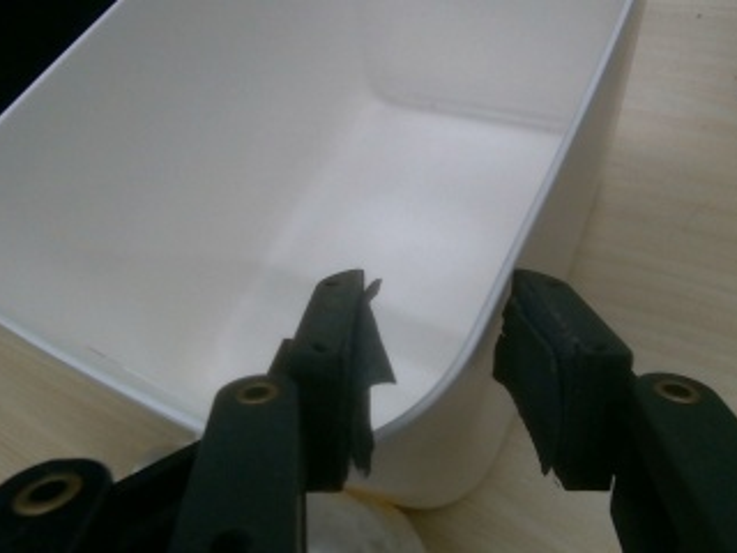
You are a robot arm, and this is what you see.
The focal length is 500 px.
I want to know how far the surface at (268, 487) is from the camera. (Unit: m) -> 0.053 meters.
How much distance separates the camera from the surface at (21, 388) in m? -> 0.306 meters.
Compared to the surface at (307, 399), how much farther from the lens is the surface at (318, 65) in m? -> 0.227 meters.
distance from camera to the surface at (238, 323) in m? -> 0.279 meters.
